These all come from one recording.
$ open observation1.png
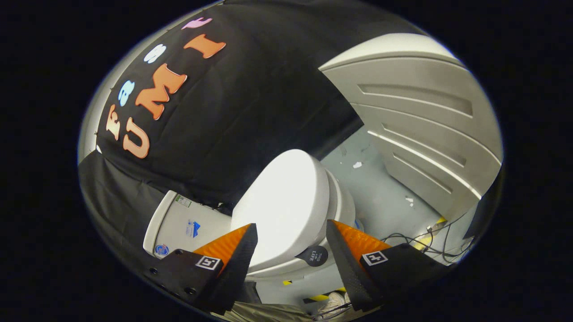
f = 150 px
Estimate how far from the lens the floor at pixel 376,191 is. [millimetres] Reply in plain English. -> The floor at pixel 376,191 sits 636 millimetres from the camera.
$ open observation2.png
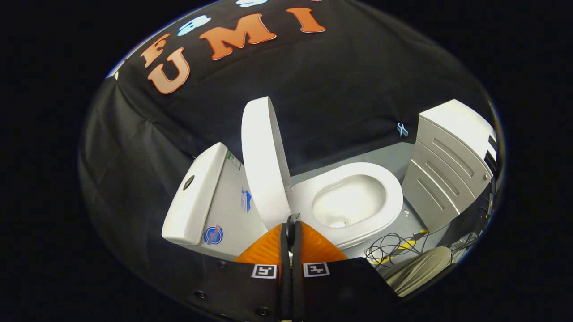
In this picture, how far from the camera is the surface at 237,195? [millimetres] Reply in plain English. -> Seen from the camera, the surface at 237,195 lies at a depth of 412 millimetres.
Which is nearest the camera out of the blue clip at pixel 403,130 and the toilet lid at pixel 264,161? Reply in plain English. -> Of the blue clip at pixel 403,130 and the toilet lid at pixel 264,161, the one in front from the camera's view is the toilet lid.
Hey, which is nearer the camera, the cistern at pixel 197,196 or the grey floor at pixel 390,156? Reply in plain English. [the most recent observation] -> Of the grey floor at pixel 390,156 and the cistern at pixel 197,196, the one nearer the lens is the cistern.
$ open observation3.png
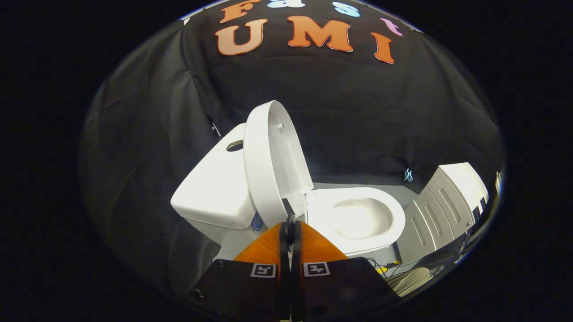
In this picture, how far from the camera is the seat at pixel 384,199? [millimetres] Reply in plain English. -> The seat at pixel 384,199 has a depth from the camera of 520 millimetres.
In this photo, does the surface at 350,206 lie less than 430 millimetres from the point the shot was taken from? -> No
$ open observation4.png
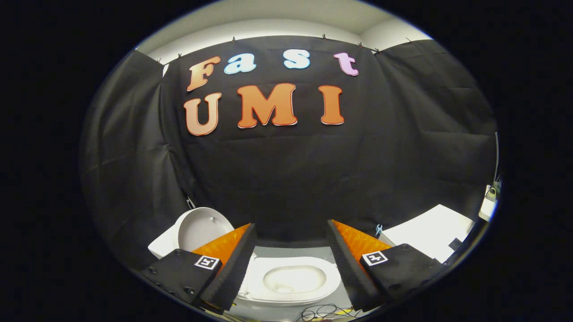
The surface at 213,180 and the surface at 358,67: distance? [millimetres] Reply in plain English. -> Measured point to point, the surface at 213,180 and the surface at 358,67 are 1600 millimetres apart.
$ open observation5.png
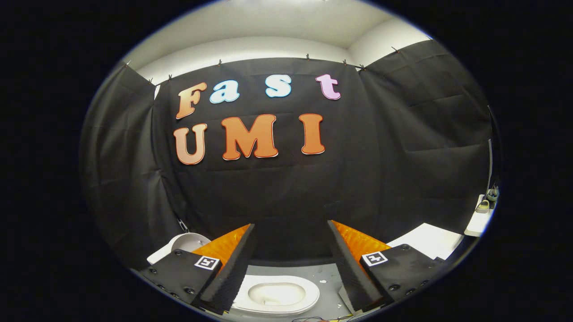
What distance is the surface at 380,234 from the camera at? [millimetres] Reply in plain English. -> Looking through the camera, the surface at 380,234 is about 1019 millimetres away.
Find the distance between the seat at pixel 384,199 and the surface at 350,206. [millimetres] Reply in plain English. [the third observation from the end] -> From the seat at pixel 384,199 to the surface at 350,206 it is 163 millimetres.
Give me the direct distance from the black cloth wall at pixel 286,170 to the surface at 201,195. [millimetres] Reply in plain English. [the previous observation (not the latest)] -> From the black cloth wall at pixel 286,170 to the surface at 201,195 it is 760 millimetres.
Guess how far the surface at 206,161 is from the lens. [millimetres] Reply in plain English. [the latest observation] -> Along the camera's viewing axis, the surface at 206,161 is 933 millimetres out.
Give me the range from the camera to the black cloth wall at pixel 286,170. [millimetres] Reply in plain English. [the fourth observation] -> In camera coordinates, the black cloth wall at pixel 286,170 has a depth of 972 millimetres.
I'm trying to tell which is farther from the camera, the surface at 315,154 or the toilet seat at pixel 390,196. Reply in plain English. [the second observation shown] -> Comparing the surface at 315,154 with the toilet seat at pixel 390,196, the object at greater depth is the surface at 315,154.
